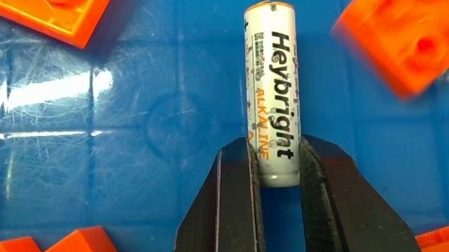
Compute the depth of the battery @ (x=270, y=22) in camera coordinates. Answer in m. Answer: 0.102 metres.
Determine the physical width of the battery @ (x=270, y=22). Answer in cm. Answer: 1.4 centimetres.
